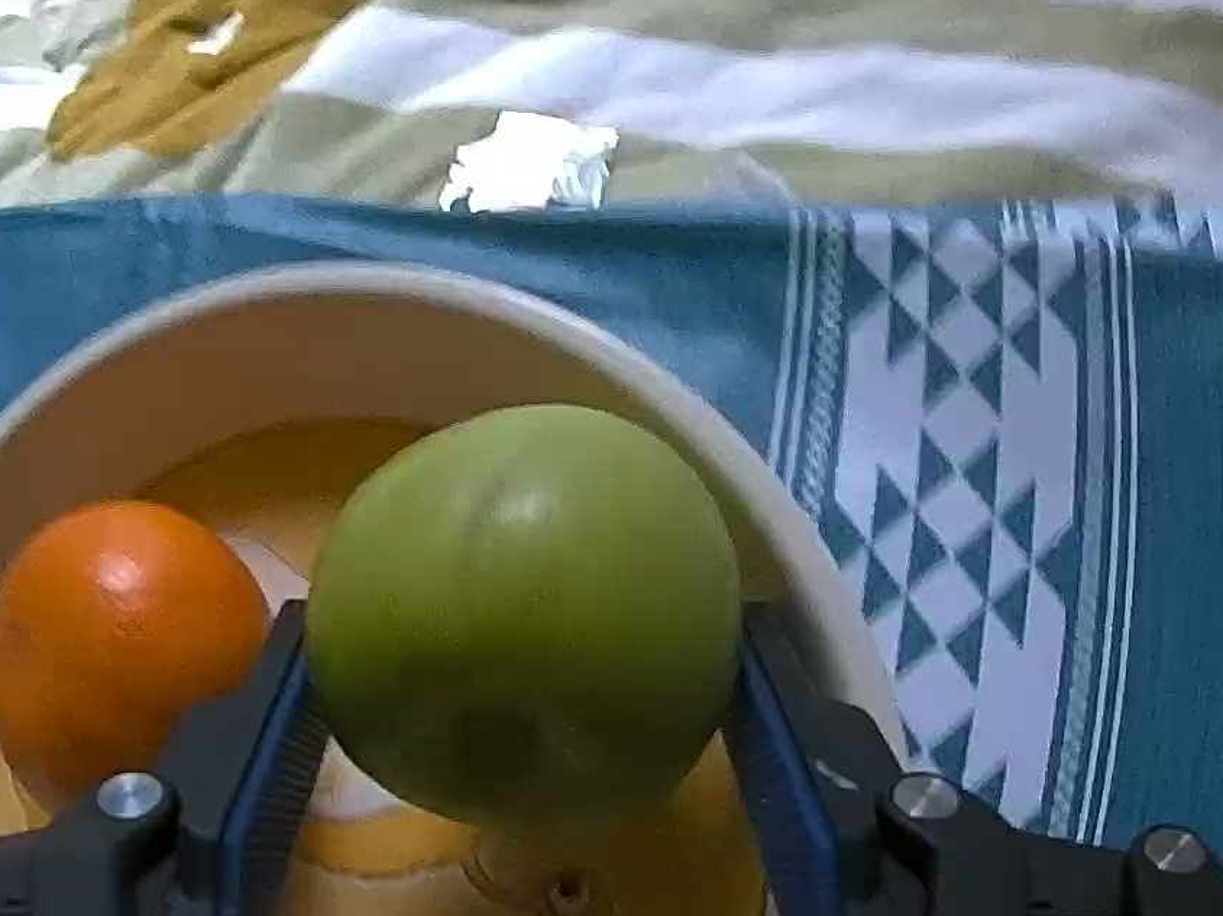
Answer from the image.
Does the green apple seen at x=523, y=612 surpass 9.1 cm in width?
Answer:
Nope.
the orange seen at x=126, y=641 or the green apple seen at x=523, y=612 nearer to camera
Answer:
The green apple.
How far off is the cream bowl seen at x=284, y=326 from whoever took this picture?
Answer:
15.9 cm.
